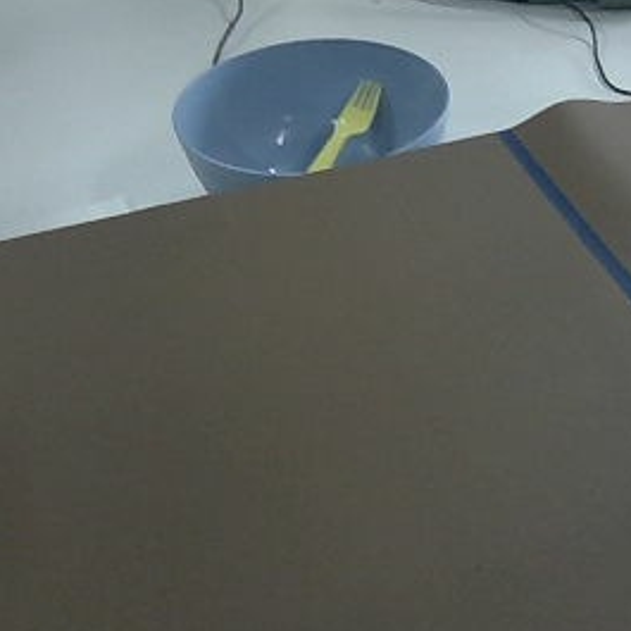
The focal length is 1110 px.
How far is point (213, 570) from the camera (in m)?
0.455
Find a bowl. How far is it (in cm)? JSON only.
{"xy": [253, 120], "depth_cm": 83.3}
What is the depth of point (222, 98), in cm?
81.6
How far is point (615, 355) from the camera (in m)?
0.552
